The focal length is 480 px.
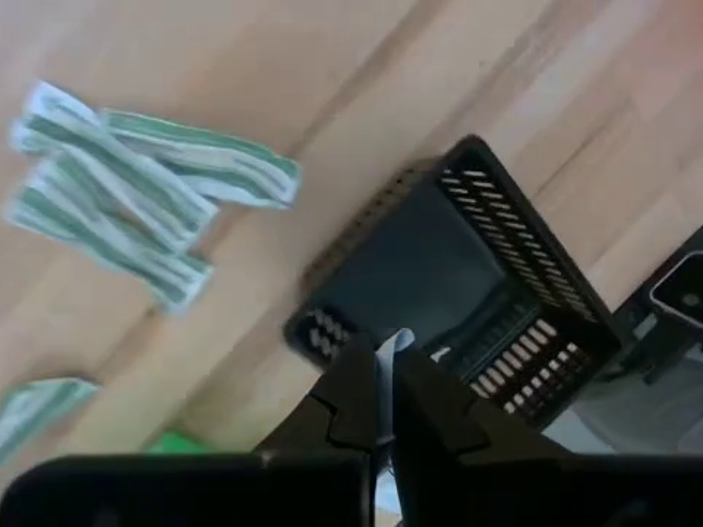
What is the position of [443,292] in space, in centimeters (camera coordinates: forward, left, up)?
(27.1, -5.1, -1.6)

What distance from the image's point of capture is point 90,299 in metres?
0.21

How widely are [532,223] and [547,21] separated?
4.22 inches

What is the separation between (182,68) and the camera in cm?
19.4

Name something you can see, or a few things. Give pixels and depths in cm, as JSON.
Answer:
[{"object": "small white packet", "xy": [393, 347], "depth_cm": 9.7}]

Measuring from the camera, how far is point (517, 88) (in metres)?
0.24

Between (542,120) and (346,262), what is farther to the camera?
(542,120)

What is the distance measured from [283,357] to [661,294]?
0.783 feet

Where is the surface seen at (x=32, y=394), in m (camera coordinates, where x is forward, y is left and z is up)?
(0.217, 0.152, -0.063)

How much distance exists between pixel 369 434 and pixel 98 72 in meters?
0.19

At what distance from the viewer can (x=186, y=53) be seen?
0.633 ft

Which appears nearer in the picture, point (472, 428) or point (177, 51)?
point (472, 428)

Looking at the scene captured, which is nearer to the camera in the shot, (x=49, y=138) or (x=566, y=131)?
(x=49, y=138)

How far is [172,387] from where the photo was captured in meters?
0.24

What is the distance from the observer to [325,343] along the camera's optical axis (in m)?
0.22

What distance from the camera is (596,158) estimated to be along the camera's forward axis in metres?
0.27

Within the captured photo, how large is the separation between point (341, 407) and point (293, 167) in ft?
0.47

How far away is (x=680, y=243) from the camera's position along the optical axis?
1.039 feet
